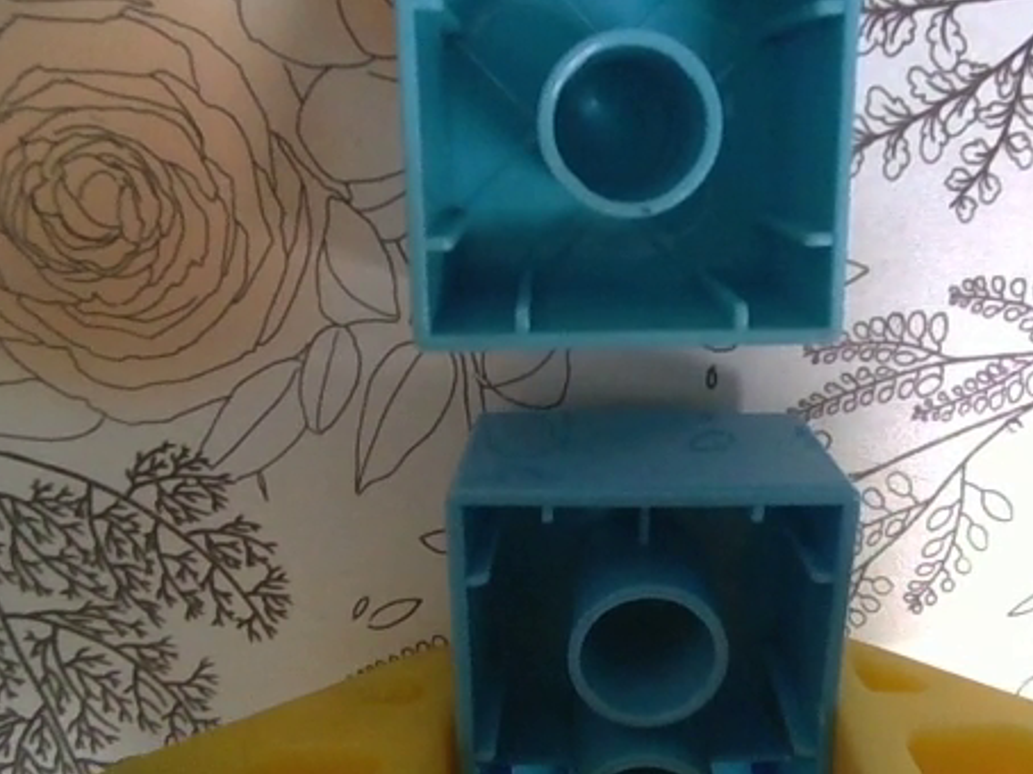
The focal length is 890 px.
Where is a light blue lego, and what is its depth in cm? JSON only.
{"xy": [631, 48], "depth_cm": 6.2}
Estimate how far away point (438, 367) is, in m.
0.088
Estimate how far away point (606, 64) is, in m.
0.077
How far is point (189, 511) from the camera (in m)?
0.089
